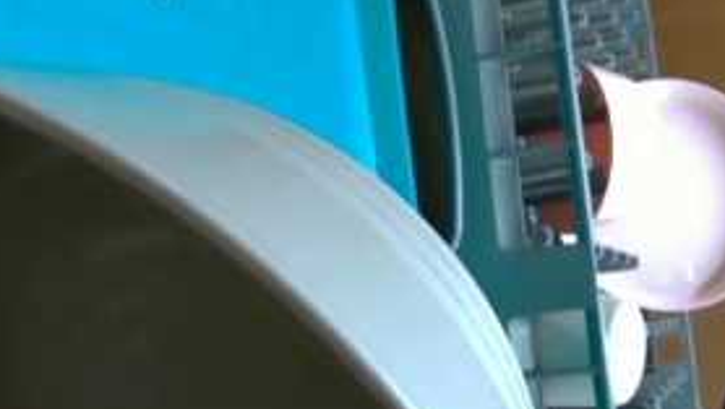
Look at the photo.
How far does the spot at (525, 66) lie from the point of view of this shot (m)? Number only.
0.445

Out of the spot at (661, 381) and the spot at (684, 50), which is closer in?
spot at (661, 381)

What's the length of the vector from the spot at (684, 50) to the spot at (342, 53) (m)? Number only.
0.728

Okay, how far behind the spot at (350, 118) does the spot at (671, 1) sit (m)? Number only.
0.607

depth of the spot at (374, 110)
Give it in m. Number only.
0.439

